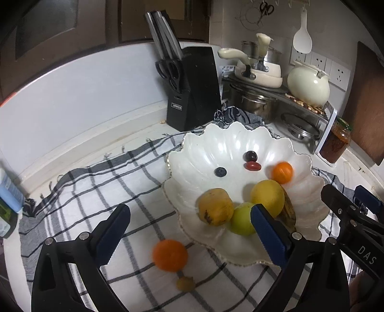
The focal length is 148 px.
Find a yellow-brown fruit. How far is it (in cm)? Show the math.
Position in the image: (215, 207)
Edges: (198, 215), (231, 199)
Size in pixels = sqrt((231 - 198)^2 + (215 - 199)^2) = 37 px
Physical size ≈ 5.2 cm
Distance = focal length * physical size / size in pixels = 148 * 5.2 / 37 = 20.8 cm
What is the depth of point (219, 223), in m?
0.178
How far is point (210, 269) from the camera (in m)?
0.165
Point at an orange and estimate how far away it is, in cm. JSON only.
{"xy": [169, 255], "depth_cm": 15.2}
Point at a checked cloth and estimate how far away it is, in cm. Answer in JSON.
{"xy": [79, 192], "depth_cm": 24.2}
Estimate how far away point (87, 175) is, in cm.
27.2
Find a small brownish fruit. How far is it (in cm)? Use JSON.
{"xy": [185, 283], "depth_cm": 13.7}
